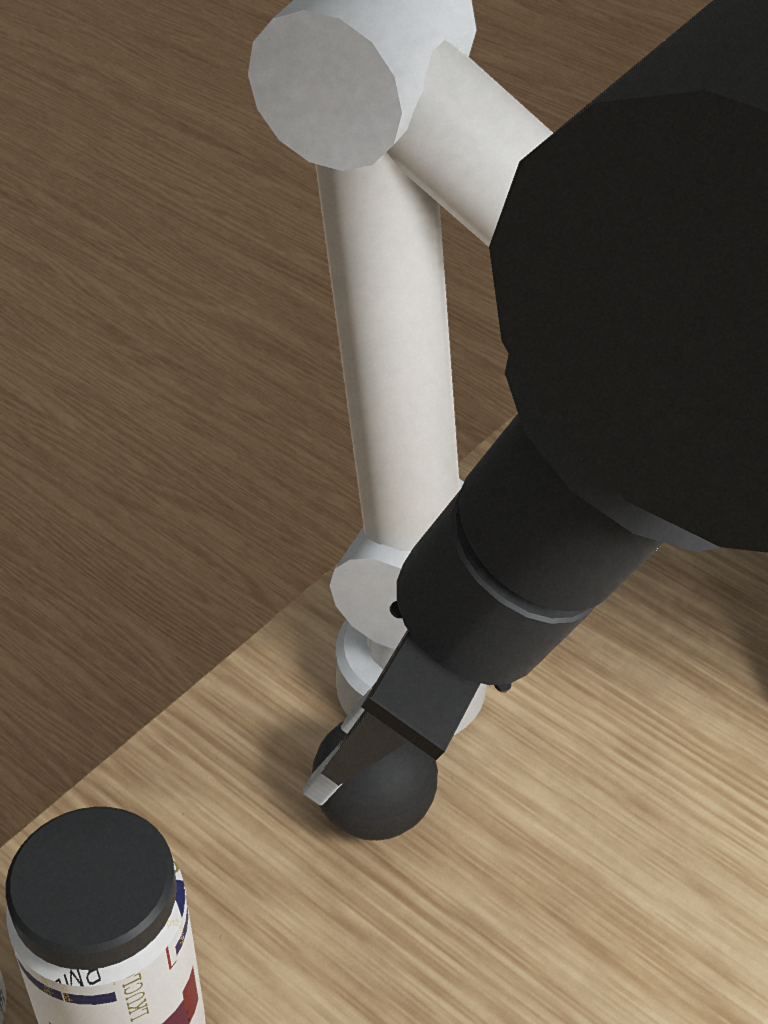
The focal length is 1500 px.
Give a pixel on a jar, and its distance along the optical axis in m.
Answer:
[102,923], 0.515 m

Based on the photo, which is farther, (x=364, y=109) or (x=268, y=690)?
(x=268, y=690)

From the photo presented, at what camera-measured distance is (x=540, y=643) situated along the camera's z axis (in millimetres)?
388

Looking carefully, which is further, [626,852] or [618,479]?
[626,852]

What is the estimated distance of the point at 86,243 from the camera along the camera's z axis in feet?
6.963

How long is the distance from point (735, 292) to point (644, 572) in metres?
0.545

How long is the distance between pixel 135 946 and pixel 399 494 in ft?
0.689

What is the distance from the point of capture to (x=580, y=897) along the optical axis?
0.665 meters

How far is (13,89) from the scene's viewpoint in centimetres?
241.2

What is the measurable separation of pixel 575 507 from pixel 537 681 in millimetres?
410

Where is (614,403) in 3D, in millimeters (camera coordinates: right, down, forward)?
(46, -22, 300)

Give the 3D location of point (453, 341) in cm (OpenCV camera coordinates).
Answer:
(9.2, -22.5, 198.0)

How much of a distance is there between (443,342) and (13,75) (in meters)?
2.065

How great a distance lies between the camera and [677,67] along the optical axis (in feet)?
0.855

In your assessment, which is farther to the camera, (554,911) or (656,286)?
(554,911)

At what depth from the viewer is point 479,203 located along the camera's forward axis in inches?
19.96

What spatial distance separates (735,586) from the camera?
795 millimetres

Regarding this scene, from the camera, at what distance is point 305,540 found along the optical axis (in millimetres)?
1725
